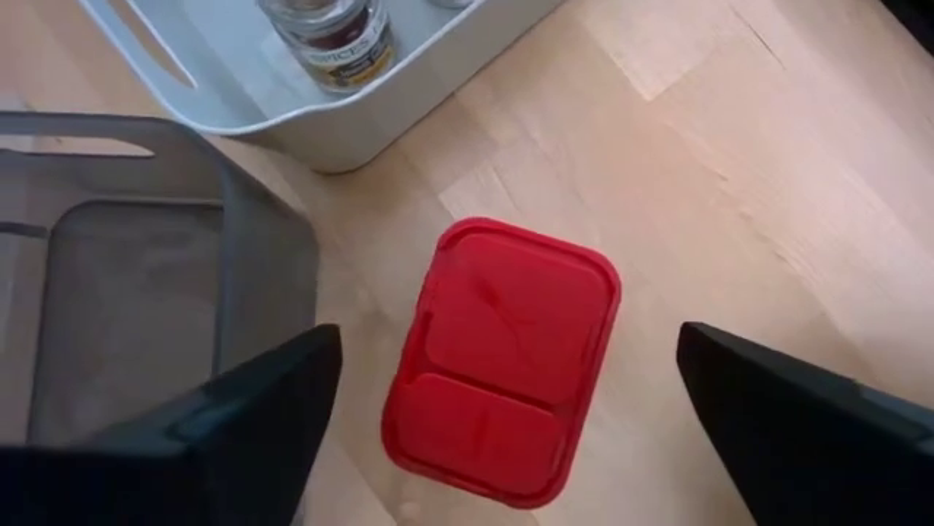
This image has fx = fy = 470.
1. Find the grey bin at x=161, y=256 in the image. Is the red-lidded spice container at x=336, y=31 to the right or left of it?
right
2. From what you can see on screen, is the red-lidded spice container at x=336, y=31 up or down from the grey bin at x=161, y=256?
up
